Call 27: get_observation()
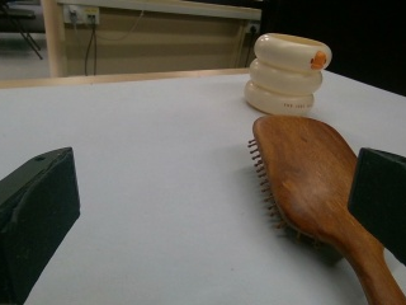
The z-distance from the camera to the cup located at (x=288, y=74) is 0.37 m.
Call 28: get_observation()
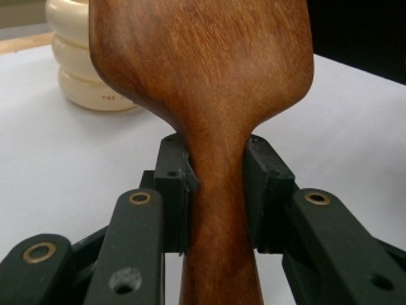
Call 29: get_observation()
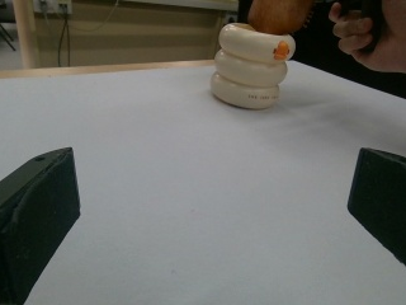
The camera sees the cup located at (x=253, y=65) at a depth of 0.36 m.
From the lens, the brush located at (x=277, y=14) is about 0.36 m away.
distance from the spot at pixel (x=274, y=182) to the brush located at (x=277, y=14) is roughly 0.23 m
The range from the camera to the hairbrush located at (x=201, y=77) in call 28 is 0.08 m.
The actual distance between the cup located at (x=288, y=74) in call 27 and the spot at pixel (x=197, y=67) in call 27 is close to 1.58 m.
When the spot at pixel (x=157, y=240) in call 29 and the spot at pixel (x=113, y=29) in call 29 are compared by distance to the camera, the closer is the spot at pixel (x=157, y=240) in call 29.
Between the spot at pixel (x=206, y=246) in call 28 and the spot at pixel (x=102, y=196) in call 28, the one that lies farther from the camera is the spot at pixel (x=102, y=196) in call 28.
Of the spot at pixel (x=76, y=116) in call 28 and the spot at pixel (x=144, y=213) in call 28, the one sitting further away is the spot at pixel (x=76, y=116) in call 28.
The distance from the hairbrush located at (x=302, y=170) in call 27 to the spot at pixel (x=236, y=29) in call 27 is 1.89 m.
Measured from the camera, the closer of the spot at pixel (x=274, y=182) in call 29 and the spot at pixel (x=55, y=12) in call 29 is the spot at pixel (x=274, y=182) in call 29.
